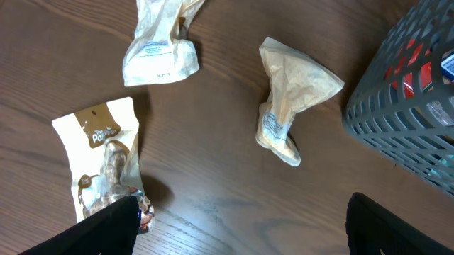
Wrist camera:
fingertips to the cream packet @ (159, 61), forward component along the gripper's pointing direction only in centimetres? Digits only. 30.1
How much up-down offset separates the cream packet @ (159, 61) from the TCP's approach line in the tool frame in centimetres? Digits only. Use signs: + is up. 0.7
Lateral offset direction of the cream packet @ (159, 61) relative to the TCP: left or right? left
